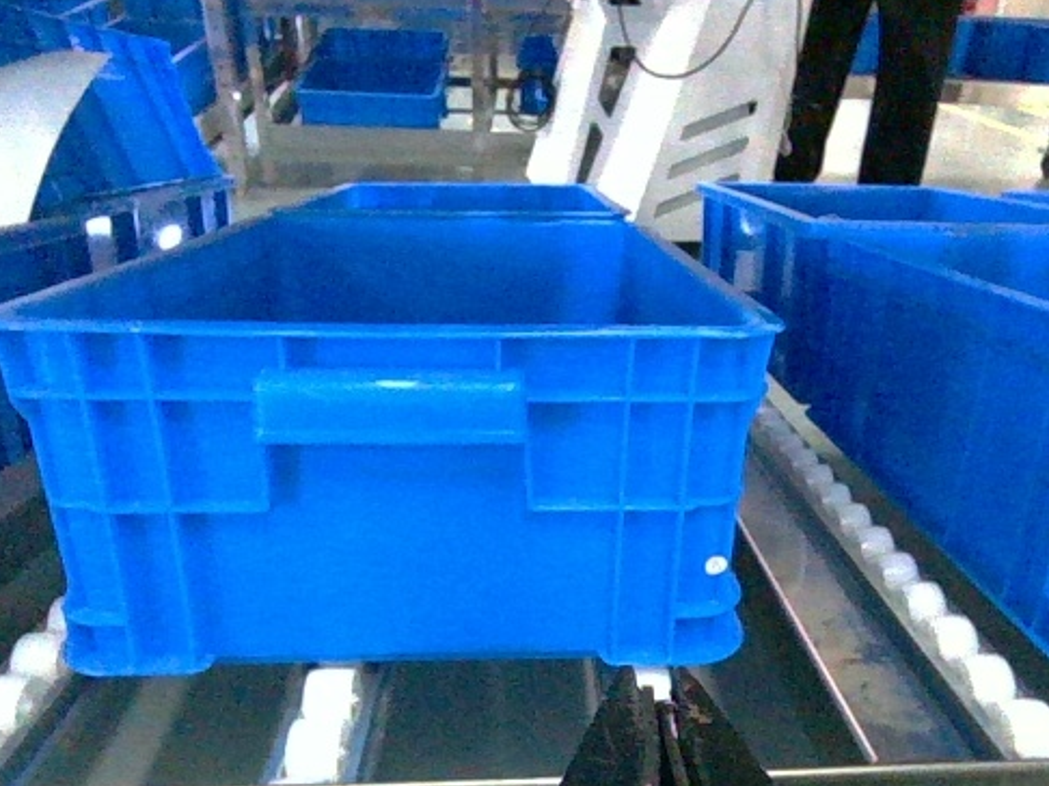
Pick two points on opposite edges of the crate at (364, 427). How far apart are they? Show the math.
True span ≈ 29.0 cm
Endpoints: (31, 435), (752, 419)
Apparent span = √((752 - 31)² + (435 - 419)²) = 721 px
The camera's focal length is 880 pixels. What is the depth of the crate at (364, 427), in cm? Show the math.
Depth = focal length × true span / apparent span = 880 × 29.0 / 721 = 35.4 cm
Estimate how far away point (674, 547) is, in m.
0.38
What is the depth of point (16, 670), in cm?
41.5
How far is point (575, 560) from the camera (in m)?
0.38
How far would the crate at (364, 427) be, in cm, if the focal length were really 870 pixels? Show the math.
Depth = focal length × true span / apparent span = 870 × 29.0 / 721 = 35.0 cm
